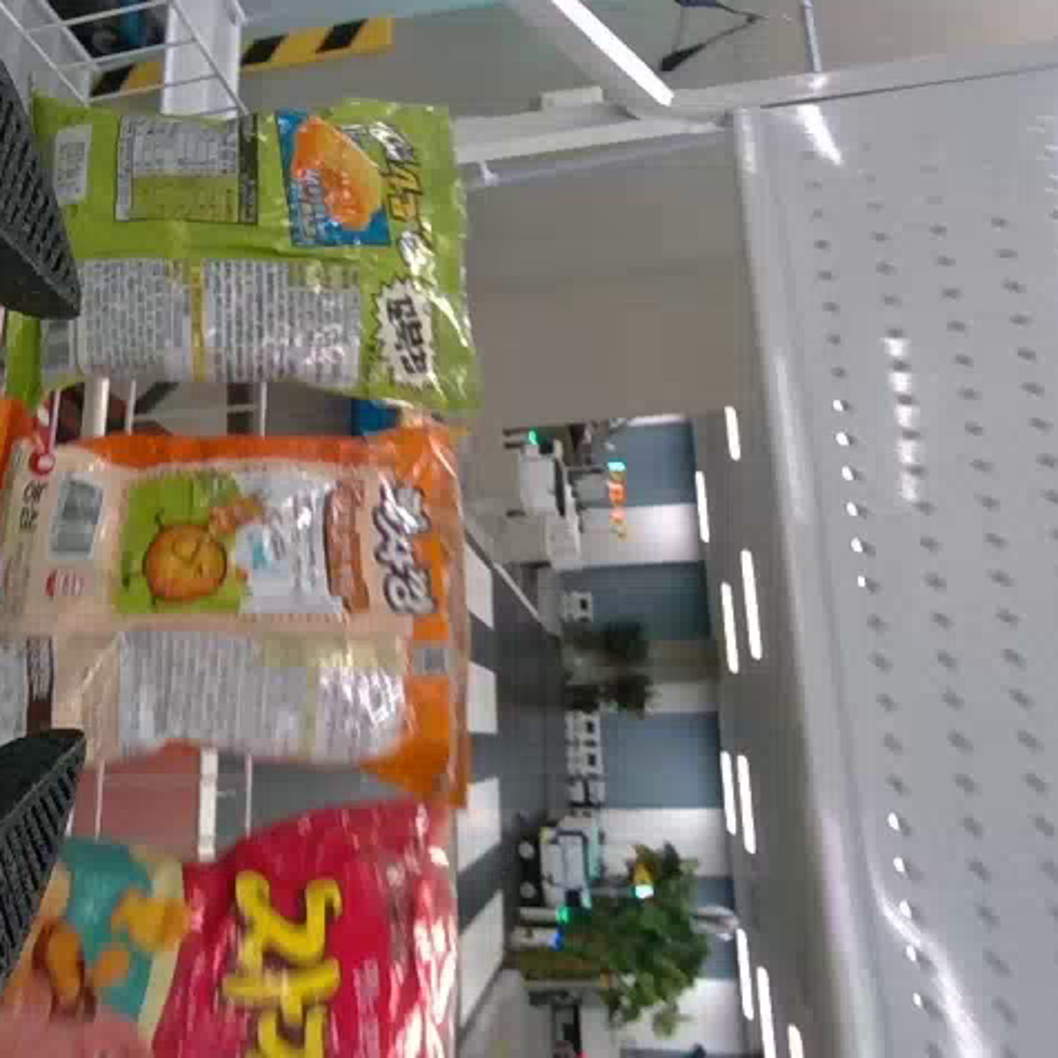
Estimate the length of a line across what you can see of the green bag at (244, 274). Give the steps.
Physical size ≈ 12.1 cm
Endpoints: (243, 380), (247, 115)
Size in the image = √((247 − 243)² + (380 − 115)²) = 265 px
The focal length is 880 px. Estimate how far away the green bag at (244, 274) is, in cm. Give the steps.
Distance from the camera = focal length × physical size ÷ size in the image = 880 × 12.1 ÷ 265 = 40.2 cm
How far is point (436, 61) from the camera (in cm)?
183.8
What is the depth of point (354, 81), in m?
1.888
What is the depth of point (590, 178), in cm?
164.5
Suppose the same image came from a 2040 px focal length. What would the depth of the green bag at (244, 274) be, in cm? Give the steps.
Distance from the camera = focal length × physical size ÷ size in the image = 2040 × 12.1 ÷ 265 = 93.1 cm
